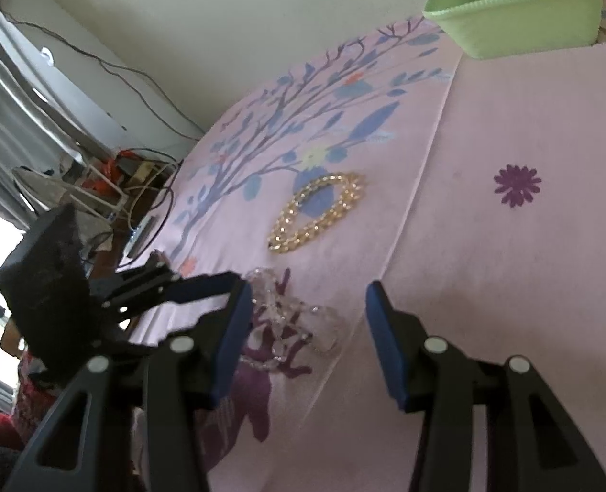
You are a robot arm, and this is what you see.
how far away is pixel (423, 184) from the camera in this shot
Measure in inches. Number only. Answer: 6.2
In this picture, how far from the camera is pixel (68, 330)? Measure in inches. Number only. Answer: 5.4
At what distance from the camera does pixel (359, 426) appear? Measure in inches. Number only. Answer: 4.3
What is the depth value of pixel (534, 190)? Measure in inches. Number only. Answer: 4.2
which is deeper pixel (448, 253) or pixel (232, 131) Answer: pixel (232, 131)
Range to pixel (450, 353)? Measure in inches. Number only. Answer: 2.9
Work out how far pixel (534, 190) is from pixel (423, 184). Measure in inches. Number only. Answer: 2.6
